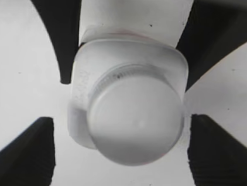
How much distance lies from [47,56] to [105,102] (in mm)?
128

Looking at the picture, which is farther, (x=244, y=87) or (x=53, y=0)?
(x=244, y=87)

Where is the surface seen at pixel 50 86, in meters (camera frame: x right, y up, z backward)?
(-0.059, 0.005, -0.235)

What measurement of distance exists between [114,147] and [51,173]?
0.087 feet

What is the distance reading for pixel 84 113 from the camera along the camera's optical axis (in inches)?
5.45

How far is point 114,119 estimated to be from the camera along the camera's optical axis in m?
0.118

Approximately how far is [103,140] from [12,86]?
0.141m

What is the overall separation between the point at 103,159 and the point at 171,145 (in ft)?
0.464

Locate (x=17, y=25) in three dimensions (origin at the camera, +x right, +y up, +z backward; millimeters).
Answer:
(-82, 52, -220)

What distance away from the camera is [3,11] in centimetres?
21.7

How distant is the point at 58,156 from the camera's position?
9.92 inches

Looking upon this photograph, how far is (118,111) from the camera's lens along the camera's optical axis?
117mm

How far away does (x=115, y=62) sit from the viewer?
13.6cm

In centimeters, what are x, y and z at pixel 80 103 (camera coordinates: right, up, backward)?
(-2.0, -0.5, -13.8)

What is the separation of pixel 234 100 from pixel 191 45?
119 millimetres

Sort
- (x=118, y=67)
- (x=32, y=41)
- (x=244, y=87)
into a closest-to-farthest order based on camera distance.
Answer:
1. (x=118, y=67)
2. (x=32, y=41)
3. (x=244, y=87)

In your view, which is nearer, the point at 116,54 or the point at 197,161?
the point at 197,161

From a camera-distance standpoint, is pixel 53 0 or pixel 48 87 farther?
pixel 48 87

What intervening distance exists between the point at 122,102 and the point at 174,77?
41mm

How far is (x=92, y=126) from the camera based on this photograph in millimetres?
118

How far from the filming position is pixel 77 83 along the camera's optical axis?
0.139 meters

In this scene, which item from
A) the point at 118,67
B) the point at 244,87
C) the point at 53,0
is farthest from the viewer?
the point at 244,87

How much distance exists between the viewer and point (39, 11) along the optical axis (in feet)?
0.368
